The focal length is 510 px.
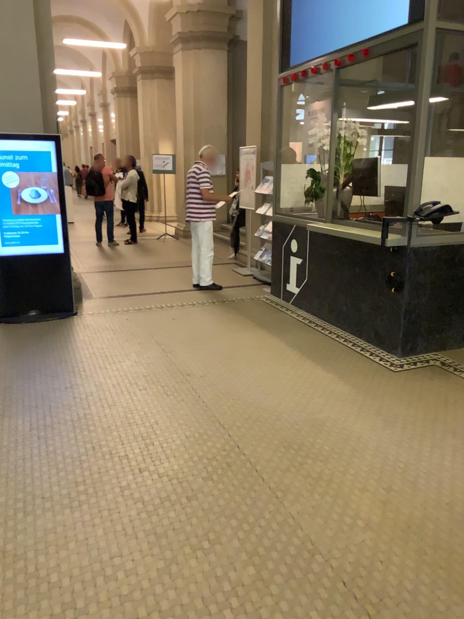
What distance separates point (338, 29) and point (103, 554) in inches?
177

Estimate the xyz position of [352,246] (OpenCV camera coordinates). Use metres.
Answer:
(1.09, -0.55, 4.66)

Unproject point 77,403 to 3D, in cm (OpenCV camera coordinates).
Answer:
(-102, 63, 335)

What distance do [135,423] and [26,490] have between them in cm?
79

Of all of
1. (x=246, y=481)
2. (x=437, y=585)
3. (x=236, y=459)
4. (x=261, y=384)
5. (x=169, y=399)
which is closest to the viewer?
(x=437, y=585)

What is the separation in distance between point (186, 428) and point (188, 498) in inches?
26.7

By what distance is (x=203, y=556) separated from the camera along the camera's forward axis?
2.04 m

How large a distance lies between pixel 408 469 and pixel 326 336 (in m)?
2.21

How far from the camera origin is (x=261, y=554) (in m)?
2.06

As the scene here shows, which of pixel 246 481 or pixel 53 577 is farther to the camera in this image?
pixel 246 481

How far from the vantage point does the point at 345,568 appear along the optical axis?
1.98 meters

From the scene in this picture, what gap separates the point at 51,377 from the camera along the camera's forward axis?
3.79 m

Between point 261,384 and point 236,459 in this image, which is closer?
point 236,459

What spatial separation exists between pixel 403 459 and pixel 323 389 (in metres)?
0.96

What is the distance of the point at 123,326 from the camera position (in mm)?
4945

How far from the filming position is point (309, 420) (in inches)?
124

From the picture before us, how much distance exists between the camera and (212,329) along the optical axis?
4906 millimetres

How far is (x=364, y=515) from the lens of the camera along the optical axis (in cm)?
229

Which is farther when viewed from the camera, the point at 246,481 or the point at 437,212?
the point at 437,212

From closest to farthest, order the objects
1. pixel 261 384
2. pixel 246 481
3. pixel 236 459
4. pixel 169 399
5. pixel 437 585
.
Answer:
pixel 437 585 < pixel 246 481 < pixel 236 459 < pixel 169 399 < pixel 261 384

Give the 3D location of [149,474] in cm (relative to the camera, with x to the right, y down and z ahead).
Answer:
(-42, 84, 259)

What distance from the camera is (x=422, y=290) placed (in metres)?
4.14

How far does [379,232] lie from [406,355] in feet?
3.39
